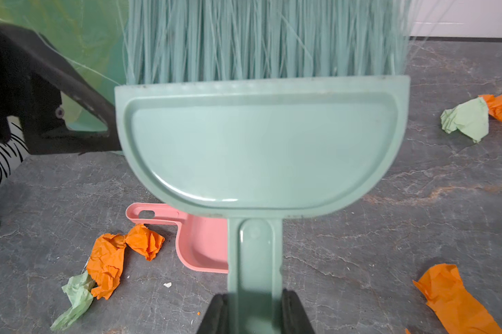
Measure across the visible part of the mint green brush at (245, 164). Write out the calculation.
True size ≈ 10.3 cm
Edge pixels: (124, 153), (379, 178)
Size in the image = √((379 − 124)² + (178 − 153)²) = 256 px
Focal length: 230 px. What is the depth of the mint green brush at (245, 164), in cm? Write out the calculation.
Distance = focal length × true size ÷ size in the image = 230 × 10.3 ÷ 256 = 9.3 cm
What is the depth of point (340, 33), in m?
0.088
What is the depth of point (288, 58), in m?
0.091
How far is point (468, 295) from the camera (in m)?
0.232
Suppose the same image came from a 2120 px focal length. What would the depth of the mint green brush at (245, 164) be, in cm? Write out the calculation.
Distance = focal length × true size ÷ size in the image = 2120 × 10.3 ÷ 256 = 85.3 cm
